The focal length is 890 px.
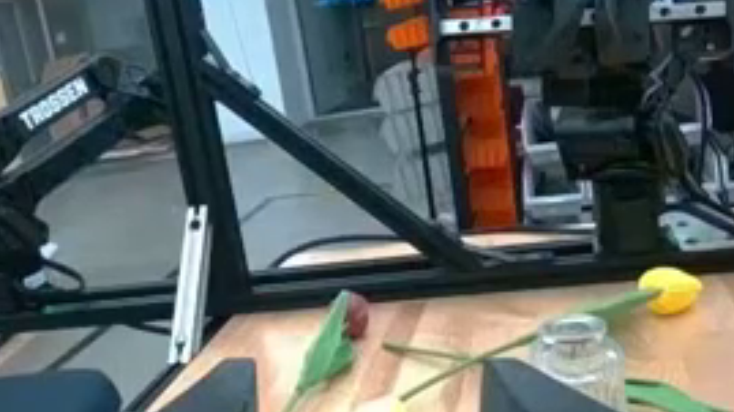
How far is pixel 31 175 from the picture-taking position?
2.774 feet

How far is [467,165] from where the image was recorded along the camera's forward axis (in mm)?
2887

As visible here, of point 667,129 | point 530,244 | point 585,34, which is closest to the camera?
point 585,34

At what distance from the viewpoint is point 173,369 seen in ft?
2.35

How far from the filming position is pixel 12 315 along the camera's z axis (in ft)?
2.87

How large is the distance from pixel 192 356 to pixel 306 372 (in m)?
0.13

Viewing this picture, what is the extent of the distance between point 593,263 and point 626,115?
127 millimetres

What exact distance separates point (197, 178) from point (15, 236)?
0.717ft

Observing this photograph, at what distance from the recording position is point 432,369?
2.091 ft

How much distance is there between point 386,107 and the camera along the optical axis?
295.1 centimetres

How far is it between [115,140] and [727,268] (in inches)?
22.23

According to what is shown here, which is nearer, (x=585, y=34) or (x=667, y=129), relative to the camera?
(x=585, y=34)

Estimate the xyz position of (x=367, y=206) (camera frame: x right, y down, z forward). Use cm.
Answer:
(-0.2, 0.0, 77.7)

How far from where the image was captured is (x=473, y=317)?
72.2 cm

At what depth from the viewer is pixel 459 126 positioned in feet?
9.36

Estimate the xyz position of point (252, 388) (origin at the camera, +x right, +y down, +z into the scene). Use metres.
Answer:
(-0.013, 0.020, 0.095)

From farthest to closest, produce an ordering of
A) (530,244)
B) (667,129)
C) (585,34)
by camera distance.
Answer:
(530,244)
(667,129)
(585,34)

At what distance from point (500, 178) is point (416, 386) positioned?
7.519 ft

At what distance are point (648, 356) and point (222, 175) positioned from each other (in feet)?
1.31

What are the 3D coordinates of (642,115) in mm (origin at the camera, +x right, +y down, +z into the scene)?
(209, -69, 703)

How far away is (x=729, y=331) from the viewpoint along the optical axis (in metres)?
0.62

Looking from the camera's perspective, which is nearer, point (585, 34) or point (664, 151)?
point (585, 34)
